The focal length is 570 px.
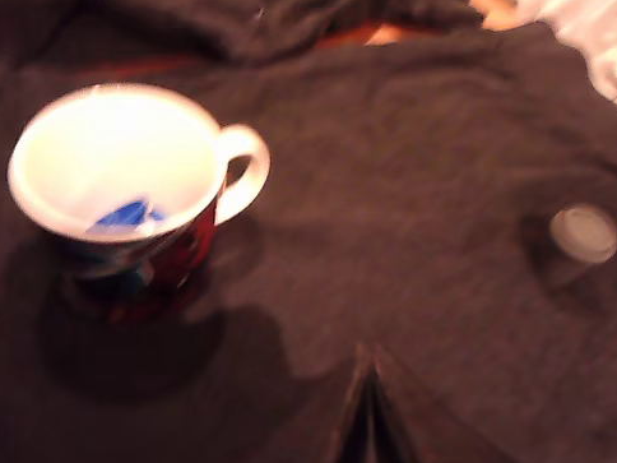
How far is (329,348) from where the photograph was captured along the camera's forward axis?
288mm

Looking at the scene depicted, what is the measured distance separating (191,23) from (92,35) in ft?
0.208

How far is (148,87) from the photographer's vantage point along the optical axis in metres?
0.380

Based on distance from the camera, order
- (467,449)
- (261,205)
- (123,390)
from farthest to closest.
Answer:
1. (261,205)
2. (123,390)
3. (467,449)

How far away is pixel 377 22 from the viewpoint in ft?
1.555

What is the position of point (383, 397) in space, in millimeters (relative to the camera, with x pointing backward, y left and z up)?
(-101, -13, -29)

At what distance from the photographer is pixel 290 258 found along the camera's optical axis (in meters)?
0.317

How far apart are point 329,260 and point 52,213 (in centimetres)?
14.2

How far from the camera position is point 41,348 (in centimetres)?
26.9

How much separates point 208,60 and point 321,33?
9.0 centimetres

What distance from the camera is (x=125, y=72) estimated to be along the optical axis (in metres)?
0.389

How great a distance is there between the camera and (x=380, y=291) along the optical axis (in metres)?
0.311

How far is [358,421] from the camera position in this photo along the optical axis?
0.100m

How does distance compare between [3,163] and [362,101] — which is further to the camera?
[362,101]

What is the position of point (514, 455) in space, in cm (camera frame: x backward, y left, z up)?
(-26.5, -9.7, -10.6)

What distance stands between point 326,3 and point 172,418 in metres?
0.325

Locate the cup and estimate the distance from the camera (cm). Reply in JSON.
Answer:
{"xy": [125, 181], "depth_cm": 28.7}

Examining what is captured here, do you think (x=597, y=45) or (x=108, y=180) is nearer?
(x=108, y=180)
